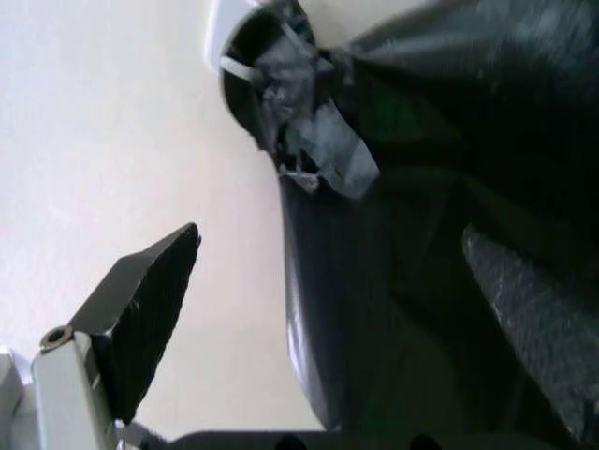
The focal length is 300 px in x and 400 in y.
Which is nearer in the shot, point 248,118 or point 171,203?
point 248,118

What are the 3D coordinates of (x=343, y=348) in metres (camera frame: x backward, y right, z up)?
(-0.209, 0.033, -0.063)

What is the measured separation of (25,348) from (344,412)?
680 mm

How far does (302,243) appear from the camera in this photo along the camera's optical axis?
20.9 centimetres

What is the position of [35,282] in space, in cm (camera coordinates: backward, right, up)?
(-47.9, -41.1, -6.7)

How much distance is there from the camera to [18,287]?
19.64 inches

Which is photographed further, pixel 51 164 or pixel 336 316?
pixel 51 164

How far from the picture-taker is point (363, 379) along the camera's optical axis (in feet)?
0.684

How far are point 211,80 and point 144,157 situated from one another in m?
0.109

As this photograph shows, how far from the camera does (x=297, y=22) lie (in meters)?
0.193

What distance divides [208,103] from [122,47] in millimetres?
84

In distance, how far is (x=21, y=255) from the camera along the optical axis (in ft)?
1.493

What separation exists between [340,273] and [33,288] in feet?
1.757

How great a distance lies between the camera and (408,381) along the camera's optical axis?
20.6cm

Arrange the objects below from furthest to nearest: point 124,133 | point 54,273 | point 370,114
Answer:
point 54,273
point 124,133
point 370,114

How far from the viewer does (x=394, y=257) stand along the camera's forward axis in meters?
0.204

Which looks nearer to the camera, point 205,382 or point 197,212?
point 197,212

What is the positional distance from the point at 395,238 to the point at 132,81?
0.253m

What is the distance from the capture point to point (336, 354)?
0.209m

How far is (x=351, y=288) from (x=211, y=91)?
17.2 cm

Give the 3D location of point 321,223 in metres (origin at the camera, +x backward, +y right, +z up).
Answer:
(-0.208, 0.018, 0.001)

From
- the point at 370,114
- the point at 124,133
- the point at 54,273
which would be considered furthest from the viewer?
the point at 54,273

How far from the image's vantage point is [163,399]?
0.548 m
